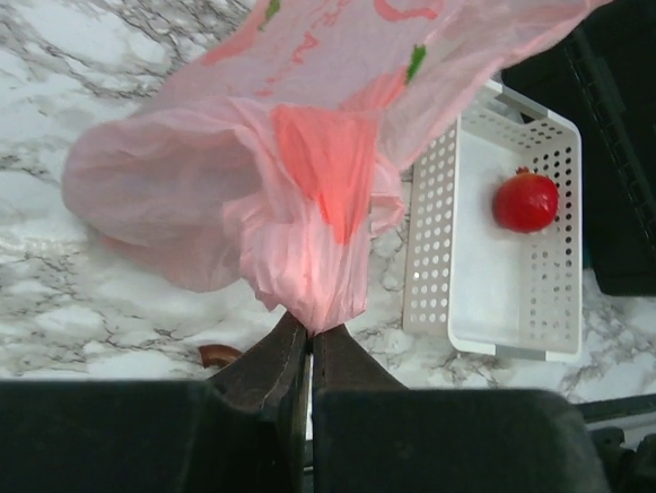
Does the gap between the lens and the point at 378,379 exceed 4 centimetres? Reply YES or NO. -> YES
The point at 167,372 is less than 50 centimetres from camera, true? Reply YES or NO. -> YES
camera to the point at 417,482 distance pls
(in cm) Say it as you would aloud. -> Three centimetres
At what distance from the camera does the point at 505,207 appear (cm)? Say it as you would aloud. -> Fifty-five centimetres
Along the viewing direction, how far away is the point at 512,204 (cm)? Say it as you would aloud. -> Fifty-four centimetres
